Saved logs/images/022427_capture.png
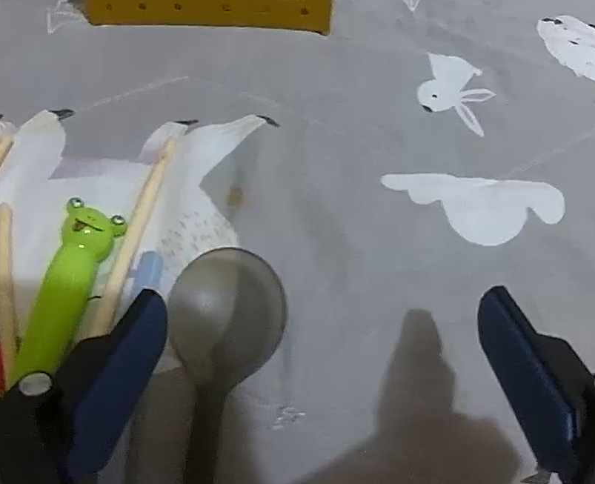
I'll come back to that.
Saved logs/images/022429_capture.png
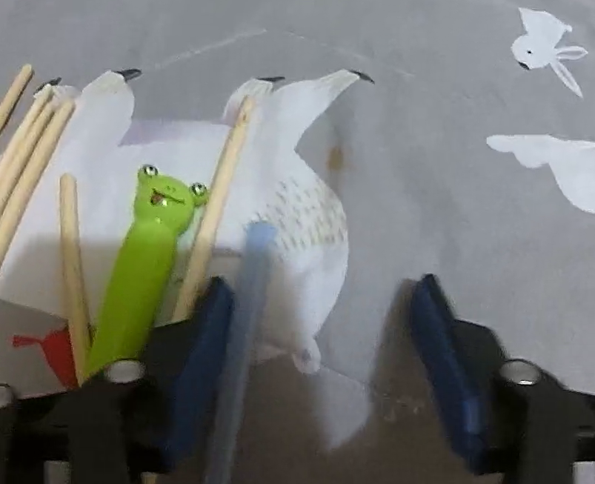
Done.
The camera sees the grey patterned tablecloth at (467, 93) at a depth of 167 mm.
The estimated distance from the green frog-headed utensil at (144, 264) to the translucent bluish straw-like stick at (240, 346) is 35 mm.
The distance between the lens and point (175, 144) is 160 mm.
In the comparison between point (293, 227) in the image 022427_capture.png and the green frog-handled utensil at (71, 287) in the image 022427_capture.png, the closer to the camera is the green frog-handled utensil at (71, 287) in the image 022427_capture.png.
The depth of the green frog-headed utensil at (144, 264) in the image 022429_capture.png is 123 mm.
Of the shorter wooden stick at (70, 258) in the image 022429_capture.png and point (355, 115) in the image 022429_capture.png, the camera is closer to the shorter wooden stick at (70, 258) in the image 022429_capture.png.
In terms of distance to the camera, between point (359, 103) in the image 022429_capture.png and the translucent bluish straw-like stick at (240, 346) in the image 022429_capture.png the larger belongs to point (359, 103) in the image 022429_capture.png.
